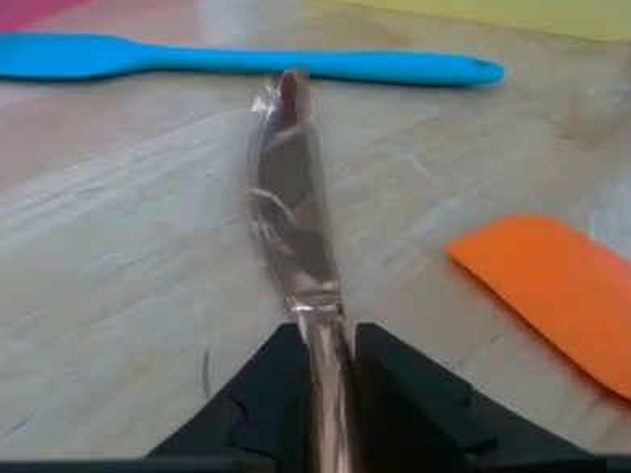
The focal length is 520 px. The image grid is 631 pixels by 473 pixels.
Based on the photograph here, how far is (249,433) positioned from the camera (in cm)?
6.2

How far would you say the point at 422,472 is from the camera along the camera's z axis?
0.229 feet

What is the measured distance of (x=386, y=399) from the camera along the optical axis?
0.270ft

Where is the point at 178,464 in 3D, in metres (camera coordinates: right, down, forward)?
(-0.009, 0.016, 0.034)

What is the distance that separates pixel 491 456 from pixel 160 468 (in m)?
0.04

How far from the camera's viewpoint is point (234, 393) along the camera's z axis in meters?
0.07

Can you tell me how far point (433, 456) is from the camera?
66mm

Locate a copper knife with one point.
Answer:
(296,199)

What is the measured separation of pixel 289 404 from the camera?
0.07m

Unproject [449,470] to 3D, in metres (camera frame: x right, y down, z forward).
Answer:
(0.016, 0.027, 0.062)

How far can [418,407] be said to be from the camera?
70 millimetres

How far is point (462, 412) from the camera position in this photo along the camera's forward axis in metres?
0.07
